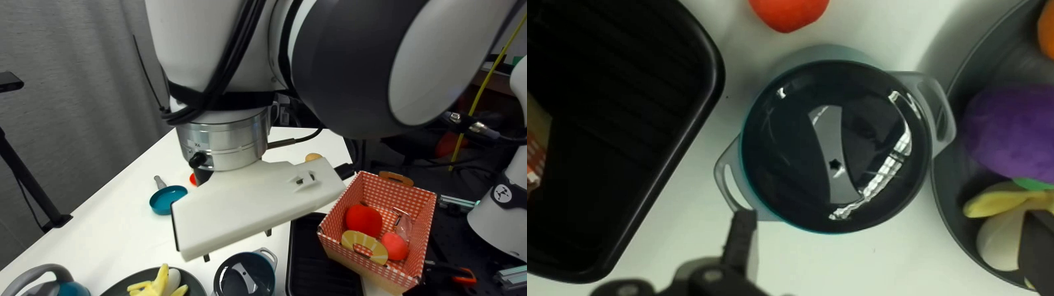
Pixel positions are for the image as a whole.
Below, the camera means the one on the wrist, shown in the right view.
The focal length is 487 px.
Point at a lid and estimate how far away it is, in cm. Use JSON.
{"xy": [797, 151], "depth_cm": 28.8}
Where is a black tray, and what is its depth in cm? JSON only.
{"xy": [630, 189], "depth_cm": 40.0}
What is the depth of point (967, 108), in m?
0.335
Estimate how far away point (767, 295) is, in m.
0.102
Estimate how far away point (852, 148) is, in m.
0.282
